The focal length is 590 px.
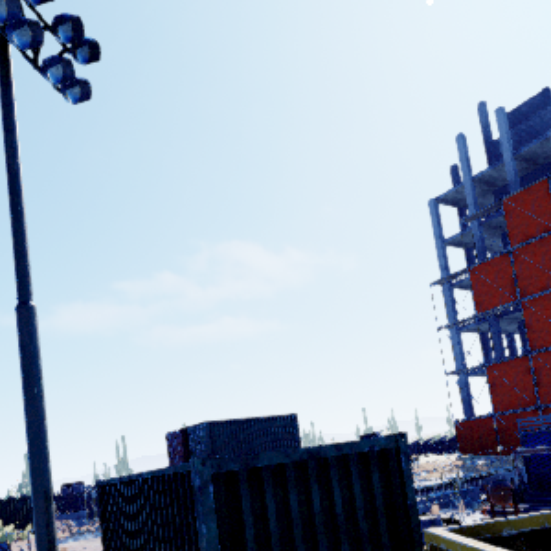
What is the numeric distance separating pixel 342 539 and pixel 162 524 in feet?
7.01

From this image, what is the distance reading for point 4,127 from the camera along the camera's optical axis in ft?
37.7

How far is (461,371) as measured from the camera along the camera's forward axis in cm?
4691

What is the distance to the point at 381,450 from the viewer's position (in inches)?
244

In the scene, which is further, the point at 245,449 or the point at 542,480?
the point at 245,449

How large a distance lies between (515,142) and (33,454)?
51.5 metres

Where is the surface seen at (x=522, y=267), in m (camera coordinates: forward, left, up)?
(43.57, -18.38, 0.34)

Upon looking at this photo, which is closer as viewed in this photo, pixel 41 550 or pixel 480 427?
pixel 41 550

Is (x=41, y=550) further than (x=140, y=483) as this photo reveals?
Yes

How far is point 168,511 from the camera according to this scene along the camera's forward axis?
20.4ft

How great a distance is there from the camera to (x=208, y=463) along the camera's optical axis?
5259 mm

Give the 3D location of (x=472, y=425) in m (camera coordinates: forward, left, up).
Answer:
(45.43, -16.06, -12.22)

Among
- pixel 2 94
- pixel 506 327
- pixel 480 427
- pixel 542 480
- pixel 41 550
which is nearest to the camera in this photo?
pixel 41 550

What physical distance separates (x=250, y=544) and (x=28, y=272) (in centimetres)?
726

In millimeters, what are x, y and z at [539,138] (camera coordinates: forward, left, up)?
(46372, -20077, 9886)

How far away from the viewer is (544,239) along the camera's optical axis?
42.4 meters

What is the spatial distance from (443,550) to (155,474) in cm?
339

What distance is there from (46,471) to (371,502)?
6.14 metres

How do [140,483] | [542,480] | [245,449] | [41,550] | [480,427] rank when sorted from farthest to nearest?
[480,427], [245,449], [542,480], [41,550], [140,483]

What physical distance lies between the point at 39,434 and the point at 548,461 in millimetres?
12926

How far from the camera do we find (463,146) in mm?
52019

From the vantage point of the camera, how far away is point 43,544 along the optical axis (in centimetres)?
912

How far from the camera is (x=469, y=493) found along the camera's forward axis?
20.5 meters
